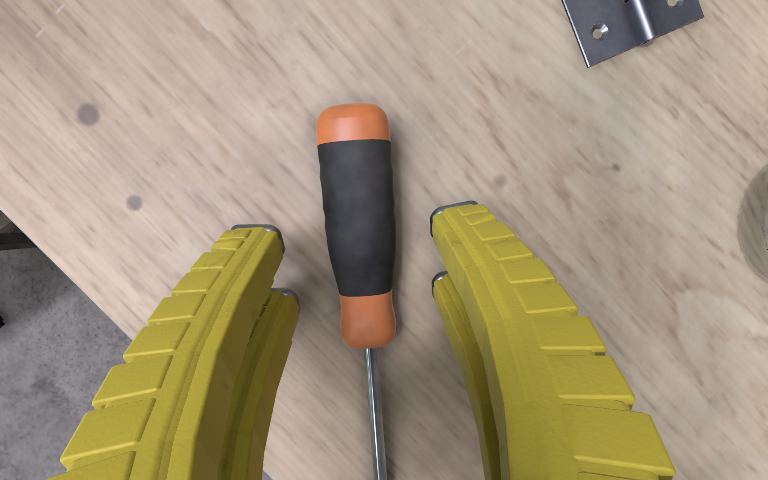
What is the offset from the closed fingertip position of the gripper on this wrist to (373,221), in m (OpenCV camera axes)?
(0.005, -0.019, -0.003)

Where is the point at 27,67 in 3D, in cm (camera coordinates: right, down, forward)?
(-16.3, -7.9, 16.8)

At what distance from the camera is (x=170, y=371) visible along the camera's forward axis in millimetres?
79

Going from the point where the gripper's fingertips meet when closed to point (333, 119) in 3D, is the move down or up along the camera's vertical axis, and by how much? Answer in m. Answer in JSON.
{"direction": "up", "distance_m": 0.057}

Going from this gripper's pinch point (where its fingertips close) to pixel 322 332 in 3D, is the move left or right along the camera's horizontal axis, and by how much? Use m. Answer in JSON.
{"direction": "left", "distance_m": 0.021}

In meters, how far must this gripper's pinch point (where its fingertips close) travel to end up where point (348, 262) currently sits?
0.006

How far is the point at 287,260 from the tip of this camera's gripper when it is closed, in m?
0.05

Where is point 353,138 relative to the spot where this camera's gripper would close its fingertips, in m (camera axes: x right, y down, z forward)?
(-0.003, -0.050, -0.008)

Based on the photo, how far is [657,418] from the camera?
7.12 inches

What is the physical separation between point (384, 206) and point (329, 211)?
22 mm

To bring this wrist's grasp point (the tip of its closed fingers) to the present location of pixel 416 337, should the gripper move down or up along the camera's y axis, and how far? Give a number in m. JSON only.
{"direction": "down", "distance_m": 0.036}

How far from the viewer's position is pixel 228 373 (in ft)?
0.29

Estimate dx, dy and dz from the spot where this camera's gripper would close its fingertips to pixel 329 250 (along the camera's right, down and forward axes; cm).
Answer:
(-1.3, -0.7, 0.4)

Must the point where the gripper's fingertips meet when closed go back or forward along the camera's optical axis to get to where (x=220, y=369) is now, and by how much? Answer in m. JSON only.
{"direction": "back", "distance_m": 0.062}

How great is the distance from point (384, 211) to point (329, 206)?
2.2 centimetres

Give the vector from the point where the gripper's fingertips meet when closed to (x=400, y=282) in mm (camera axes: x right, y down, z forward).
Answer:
(17, 9, 30)

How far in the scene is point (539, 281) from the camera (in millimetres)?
94

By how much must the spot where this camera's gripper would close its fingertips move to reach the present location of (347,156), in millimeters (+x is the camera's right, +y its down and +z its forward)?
(-5, -43, -7)

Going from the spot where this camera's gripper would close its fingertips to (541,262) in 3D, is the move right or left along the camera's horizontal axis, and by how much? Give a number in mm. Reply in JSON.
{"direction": "right", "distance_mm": 52}

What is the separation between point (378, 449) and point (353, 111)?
0.15 metres
